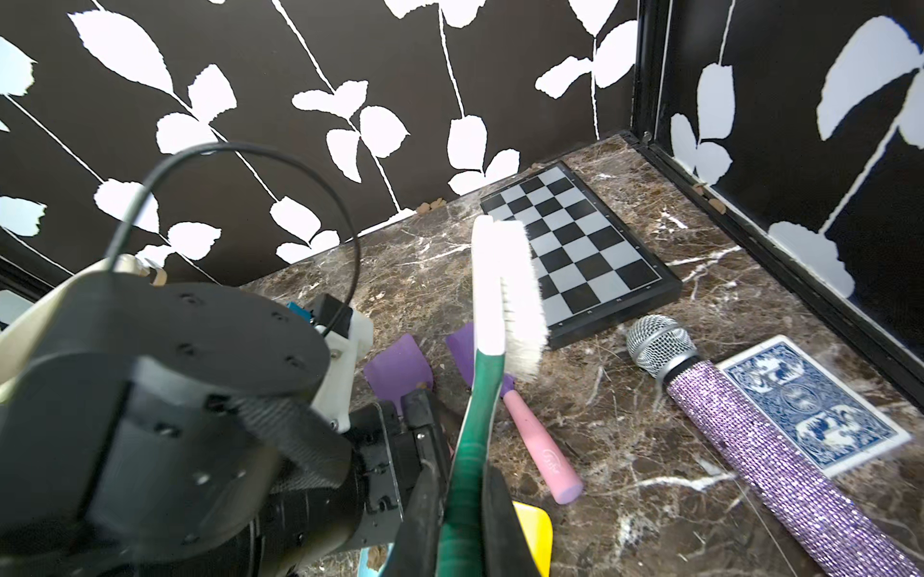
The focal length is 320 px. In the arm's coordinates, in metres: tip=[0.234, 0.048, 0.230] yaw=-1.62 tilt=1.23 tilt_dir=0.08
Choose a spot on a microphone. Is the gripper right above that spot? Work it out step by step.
Microphone: pixel (839, 535)
Going straight down, the gripper lands at: (459, 480)
Offset right in the image ≈ 0.169 m
Offset up in the image ≈ 0.007 m, after correcting for the viewing angle (in raw pixels, the point is below the landing spot)
Image right, in the arm's axes = (cos(yaw), sin(yaw)) = (cos(-1.62), sin(-1.62)) = (-0.049, -0.999)
Image up, in the arm's axes = (-sin(yaw), cos(yaw)) = (0.999, -0.049)
Move = offset right × image right + offset up × image up = 0.169 × (-0.049, -0.999) + 0.007 × (0.999, -0.049) = (-0.001, -0.169) m
Target = tip + move = (0.234, 0.048) + (-0.001, -0.169) = (0.233, -0.121) m
Length of the move = √((-0.001)² + (-0.169)²) = 0.169 m
Lined up (within 0.02 m)? 0.169 ≥ 0.02, so no
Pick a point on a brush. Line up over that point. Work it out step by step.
Brush: pixel (511, 333)
Going straight down, the gripper lands at: (459, 480)
Offset right in the image ≈ 0.020 m
Offset up in the image ≈ 0.047 m
Image right, in the arm's axes = (cos(yaw), sin(yaw)) = (cos(-1.62), sin(-1.62)) = (-0.049, -0.999)
Image up, in the arm's axes = (-sin(yaw), cos(yaw)) = (0.999, -0.049)
Move = offset right × image right + offset up × image up = 0.020 × (-0.049, -0.999) + 0.047 × (0.999, -0.049) = (0.046, -0.022) m
Target = tip + move = (0.234, 0.048) + (0.046, -0.022) = (0.280, 0.026) m
Length of the move = √(0.046² + (-0.022)²) = 0.051 m
Lined up before the move (within 0.02 m)? 0.051 ≥ 0.02, so no
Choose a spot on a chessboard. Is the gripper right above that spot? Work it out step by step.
Chessboard: pixel (604, 279)
Going straight down, the gripper lands at: (459, 480)
Offset right in the image ≈ 0.101 m
Offset up in the image ≈ 0.231 m
Image right, in the arm's axes = (cos(yaw), sin(yaw)) = (cos(-1.62), sin(-1.62)) = (-0.049, -0.999)
Image up, in the arm's axes = (-sin(yaw), cos(yaw)) = (0.999, -0.049)
Move = offset right × image right + offset up × image up = 0.101 × (-0.049, -0.999) + 0.231 × (0.999, -0.049) = (0.226, -0.112) m
Target = tip + move = (0.234, 0.048) + (0.226, -0.112) = (0.460, -0.064) m
Length of the move = √(0.226² + (-0.112)²) = 0.252 m
Lined up (within 0.02 m)? 0.252 ≥ 0.02, so no
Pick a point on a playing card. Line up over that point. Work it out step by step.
Playing card: pixel (839, 429)
Going straight down, the gripper lands at: (459, 480)
Offset right in the image ≈ 0.213 m
Offset up in the image ≈ 0.067 m
Image right, in the arm's axes = (cos(yaw), sin(yaw)) = (cos(-1.62), sin(-1.62)) = (-0.049, -0.999)
Image up, in the arm's axes = (-sin(yaw), cos(yaw)) = (0.999, -0.049)
Move = offset right × image right + offset up × image up = 0.213 × (-0.049, -0.999) + 0.067 × (0.999, -0.049) = (0.056, -0.216) m
Target = tip + move = (0.234, 0.048) + (0.056, -0.216) = (0.290, -0.168) m
Length of the move = √(0.056² + (-0.216)²) = 0.223 m
Lined up before the move (within 0.02 m)? 0.223 ≥ 0.02, so no
